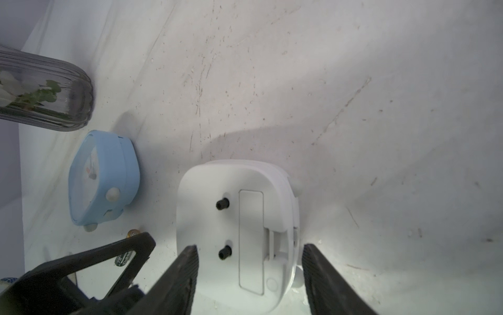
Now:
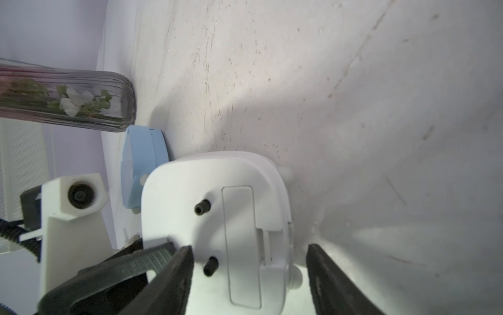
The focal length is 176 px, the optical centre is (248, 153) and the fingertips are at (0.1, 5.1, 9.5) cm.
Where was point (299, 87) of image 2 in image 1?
[289, 131]
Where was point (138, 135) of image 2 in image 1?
[104, 141]
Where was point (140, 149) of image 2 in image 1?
[107, 157]
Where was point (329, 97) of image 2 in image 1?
[312, 145]
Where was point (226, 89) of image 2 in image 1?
[220, 117]
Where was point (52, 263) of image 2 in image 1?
out of view
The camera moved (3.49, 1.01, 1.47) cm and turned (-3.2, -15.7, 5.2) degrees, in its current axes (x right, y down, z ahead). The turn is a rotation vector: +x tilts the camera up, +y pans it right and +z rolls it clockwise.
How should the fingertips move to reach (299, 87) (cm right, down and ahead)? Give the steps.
In image 1: (289, 131)
Lens distortion: small
Corrected for the turn = (289, 131) rotated by (3.2, 15.7, -5.2) degrees = (342, 111)
Shift in x = 342 - 299 = 43 px
Pixels from centre = 342 - 248 = 94 px
Depth = (focal length × move right - pixels from centre × move ahead) / shift = (176 × 3.49 - 94 × 1.47) / 43 = (614.24 - 138.18) / 43 = 476.06 / 43 = 11.1 cm
Right of the camera ≈ 3.2 cm
Down from the camera ≈ -3.9 cm
From the fingertips = (right, down, depth) - fingertips = (3.2, -3.9, 11.1) - (0.1, 5.1, 9.5) = (3.1, -9.0, 1.6) cm
Would closing now pinch that exact spot? no
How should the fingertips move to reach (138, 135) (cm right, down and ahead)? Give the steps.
In image 1: (104, 141)
Lens distortion: small
Corrected for the turn = (104, 141) rotated by (3.2, 15.7, -5.2) degrees = (170, 143)
Shift in x = 170 - 138 = 32 px
Pixels from centre = 170 - 248 = -78 px
Depth = (focal length × move right - pixels from centre × move ahead) / shift = (176 × 3.49 - (-78) × 1.47) / 32 = (614.24 - (-114.66)) / 32 = 728.9 / 32 = 22.8 cm
Right of the camera = (x - centre x) × depth / focal length = (138 - 248) × 22.8 / 176 = -14.2 cm
Down from the camera = (y - centre y) × depth / focal length = (135 - 153) × 22.8 / 176 = -2.3 cm
From the fingertips = (right, down, depth) - fingertips = (-14.2, -2.3, 22.8) - (0.1, 5.1, 9.5) = (-14.3, -7.4, 13.3) cm
Would closing now pinch that exact spot? no
